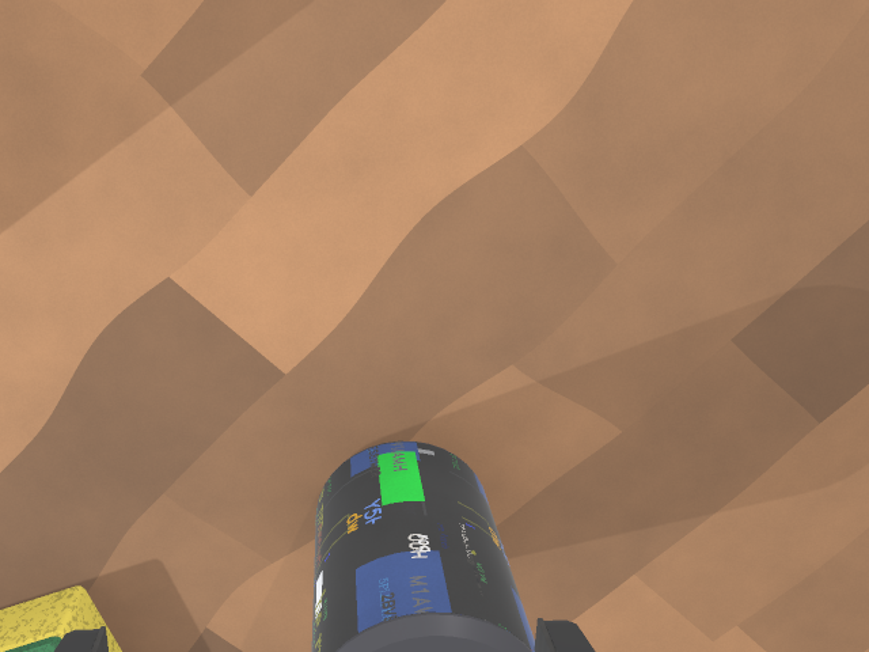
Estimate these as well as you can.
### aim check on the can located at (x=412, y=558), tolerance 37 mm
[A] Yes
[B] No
B

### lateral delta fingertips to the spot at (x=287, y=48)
left: 1.1 cm

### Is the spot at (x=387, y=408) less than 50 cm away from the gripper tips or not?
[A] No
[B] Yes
B

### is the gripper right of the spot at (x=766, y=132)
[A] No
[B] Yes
A

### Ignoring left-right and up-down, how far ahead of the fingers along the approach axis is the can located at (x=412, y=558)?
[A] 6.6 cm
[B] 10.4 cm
B

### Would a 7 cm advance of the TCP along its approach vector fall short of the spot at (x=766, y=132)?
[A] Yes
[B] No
A

